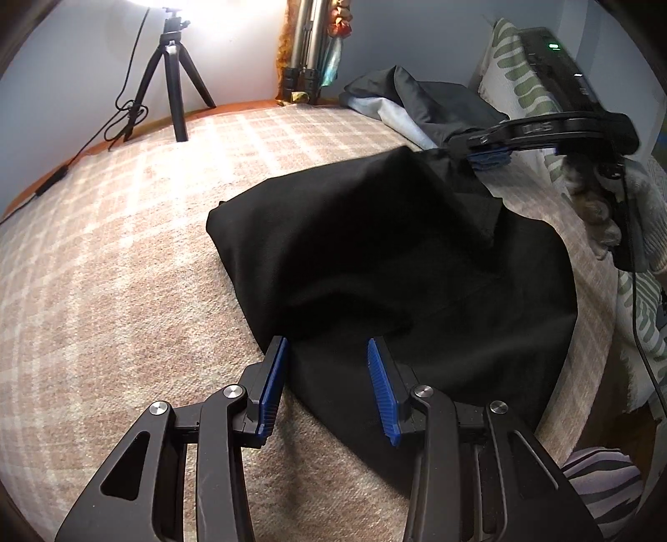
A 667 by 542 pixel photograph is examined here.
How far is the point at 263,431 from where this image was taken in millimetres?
65

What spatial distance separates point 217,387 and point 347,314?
0.073 m

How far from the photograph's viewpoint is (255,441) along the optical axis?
6.3cm

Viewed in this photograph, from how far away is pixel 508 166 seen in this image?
0.371m

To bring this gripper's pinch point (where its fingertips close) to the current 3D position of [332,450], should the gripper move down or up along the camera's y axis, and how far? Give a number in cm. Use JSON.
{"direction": "down", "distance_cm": 3.9}

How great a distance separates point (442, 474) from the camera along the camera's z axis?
0.044 metres

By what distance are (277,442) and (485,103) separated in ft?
1.724

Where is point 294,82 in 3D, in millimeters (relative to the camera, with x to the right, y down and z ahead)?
(-58, -316, 323)

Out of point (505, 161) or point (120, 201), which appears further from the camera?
point (505, 161)

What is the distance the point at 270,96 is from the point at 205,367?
44.3 cm

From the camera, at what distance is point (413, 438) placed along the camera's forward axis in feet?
0.208

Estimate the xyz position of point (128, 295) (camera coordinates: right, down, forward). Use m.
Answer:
(-0.120, 0.009, 0.119)

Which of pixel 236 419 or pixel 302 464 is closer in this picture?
pixel 236 419

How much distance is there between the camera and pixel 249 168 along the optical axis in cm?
21.1

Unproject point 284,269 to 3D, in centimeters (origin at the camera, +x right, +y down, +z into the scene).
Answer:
(-2.1, -0.5, 11.4)

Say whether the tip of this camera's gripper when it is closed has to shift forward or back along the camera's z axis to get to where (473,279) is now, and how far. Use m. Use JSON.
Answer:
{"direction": "forward", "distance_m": 0.025}

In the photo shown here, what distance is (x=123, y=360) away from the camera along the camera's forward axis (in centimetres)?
9.9

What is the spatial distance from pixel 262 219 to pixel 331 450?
0.364 ft

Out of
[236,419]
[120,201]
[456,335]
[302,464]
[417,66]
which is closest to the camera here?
[236,419]

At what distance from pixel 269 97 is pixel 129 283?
39.9 centimetres

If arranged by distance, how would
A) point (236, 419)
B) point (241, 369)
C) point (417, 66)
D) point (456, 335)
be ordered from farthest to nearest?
point (417, 66) → point (456, 335) → point (241, 369) → point (236, 419)

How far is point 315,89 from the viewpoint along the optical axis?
0.321m

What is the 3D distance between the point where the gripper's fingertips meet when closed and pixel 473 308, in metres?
0.093

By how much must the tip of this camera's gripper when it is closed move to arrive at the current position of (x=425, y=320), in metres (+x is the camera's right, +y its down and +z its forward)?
(0.054, -0.012, 0.009)

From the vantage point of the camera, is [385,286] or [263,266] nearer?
[263,266]

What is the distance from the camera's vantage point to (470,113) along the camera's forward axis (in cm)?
30.4

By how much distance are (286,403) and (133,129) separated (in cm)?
43.1
